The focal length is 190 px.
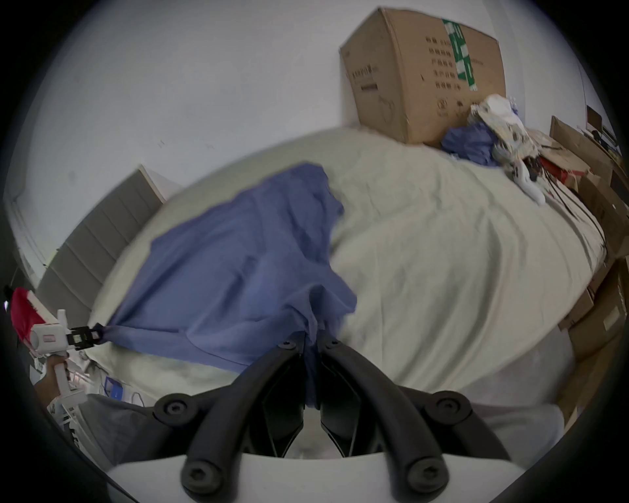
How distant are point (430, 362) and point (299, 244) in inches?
8.90

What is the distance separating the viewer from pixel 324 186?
1.234 ft

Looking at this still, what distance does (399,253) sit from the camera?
22.9 cm

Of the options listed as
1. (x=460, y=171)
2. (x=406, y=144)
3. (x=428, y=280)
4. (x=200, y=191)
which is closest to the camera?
(x=428, y=280)

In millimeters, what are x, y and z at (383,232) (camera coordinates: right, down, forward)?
(101, -29, 261)

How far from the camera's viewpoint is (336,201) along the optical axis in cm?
32.8

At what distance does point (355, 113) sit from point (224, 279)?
3.773 ft

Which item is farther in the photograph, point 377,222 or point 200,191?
point 200,191

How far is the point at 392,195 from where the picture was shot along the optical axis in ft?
1.04

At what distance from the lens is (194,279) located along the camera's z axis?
28.4cm

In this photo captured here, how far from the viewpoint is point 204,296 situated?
0.826 feet

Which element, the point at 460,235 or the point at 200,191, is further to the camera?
the point at 200,191

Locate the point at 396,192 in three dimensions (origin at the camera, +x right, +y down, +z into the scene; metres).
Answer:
(0.155, -0.113, 0.322)

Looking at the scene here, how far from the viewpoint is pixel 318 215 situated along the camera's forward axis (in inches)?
12.32

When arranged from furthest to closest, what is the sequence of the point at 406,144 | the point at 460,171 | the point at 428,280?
1. the point at 406,144
2. the point at 460,171
3. the point at 428,280

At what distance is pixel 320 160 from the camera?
0.54 metres

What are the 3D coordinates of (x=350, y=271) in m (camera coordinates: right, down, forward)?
(0.045, 0.025, 0.232)

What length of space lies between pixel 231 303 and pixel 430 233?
0.983 ft

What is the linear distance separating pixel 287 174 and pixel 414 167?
0.32 m

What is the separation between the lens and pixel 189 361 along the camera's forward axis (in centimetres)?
18.4

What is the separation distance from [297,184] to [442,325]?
14.98 inches

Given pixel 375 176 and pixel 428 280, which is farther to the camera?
pixel 375 176

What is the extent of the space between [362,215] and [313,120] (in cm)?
95.8
